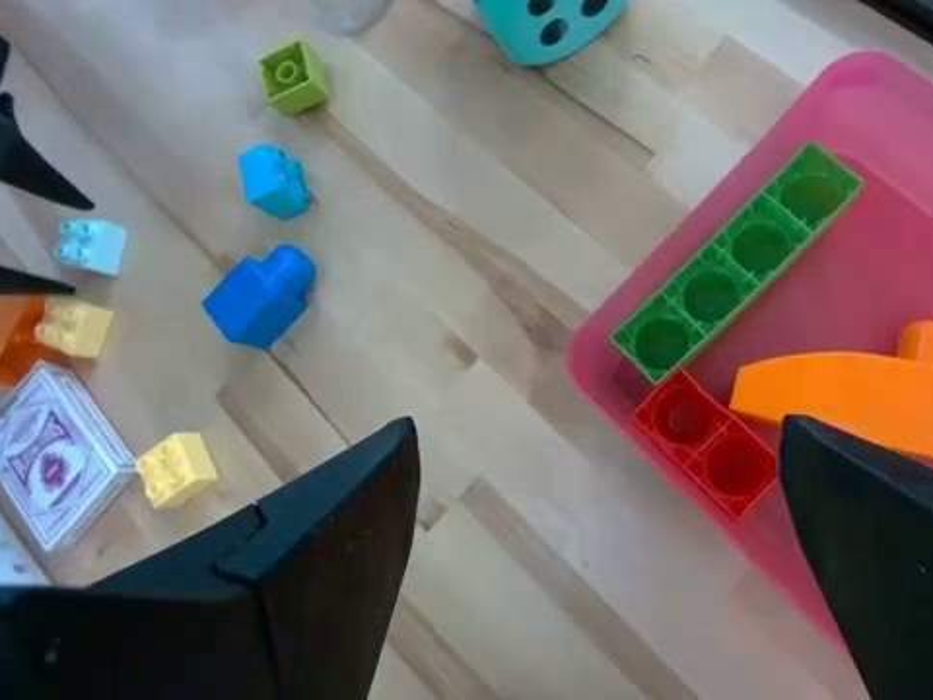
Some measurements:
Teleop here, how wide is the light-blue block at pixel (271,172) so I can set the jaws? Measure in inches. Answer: 1.3
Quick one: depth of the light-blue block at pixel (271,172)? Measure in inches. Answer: 14.0
